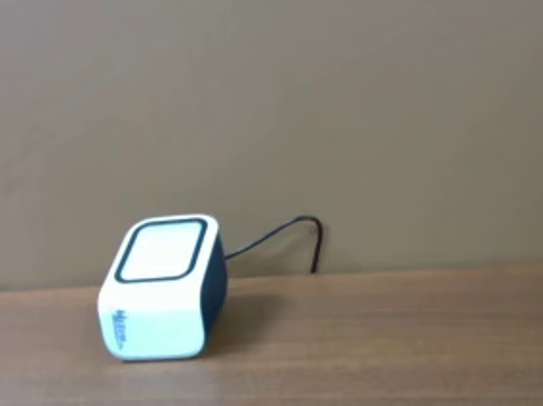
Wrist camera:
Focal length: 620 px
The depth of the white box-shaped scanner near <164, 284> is 50.2 cm.
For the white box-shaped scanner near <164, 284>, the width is 10.3 cm.
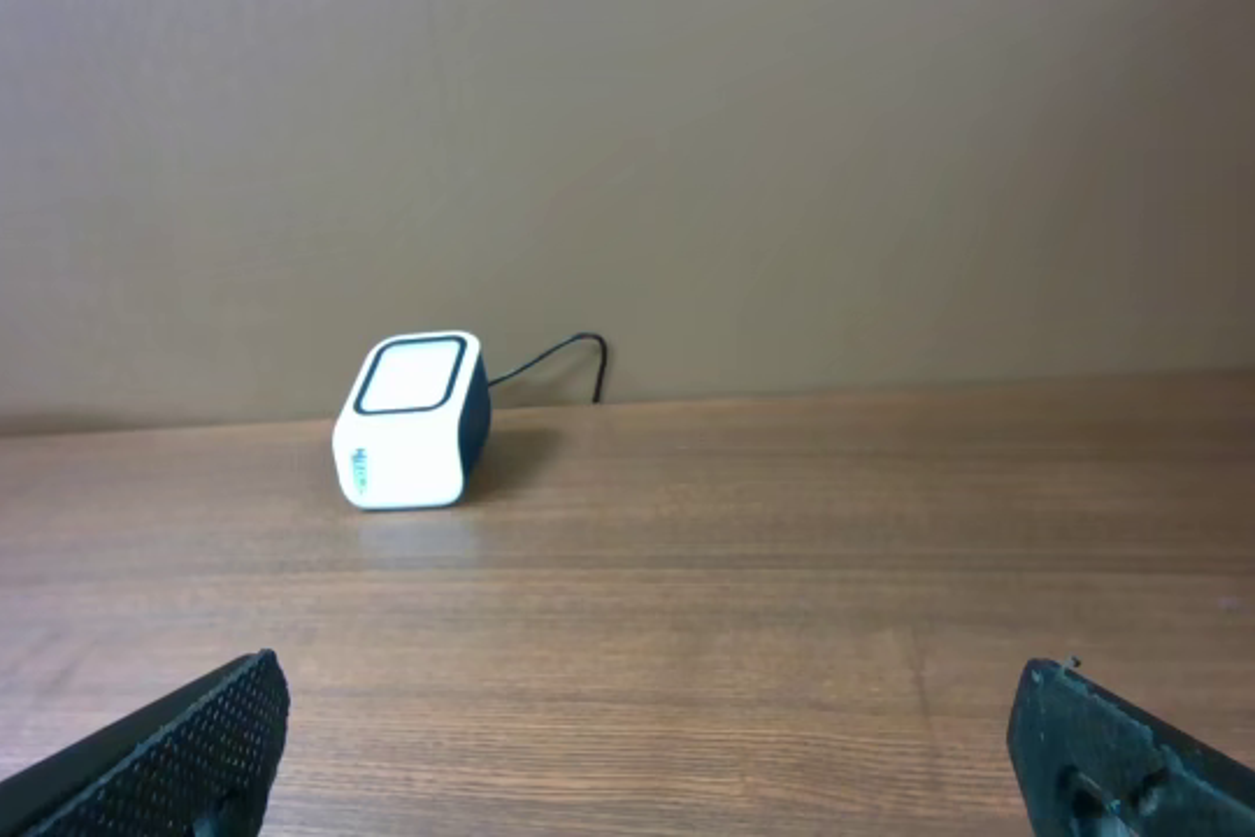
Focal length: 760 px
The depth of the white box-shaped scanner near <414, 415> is 50.4 cm.
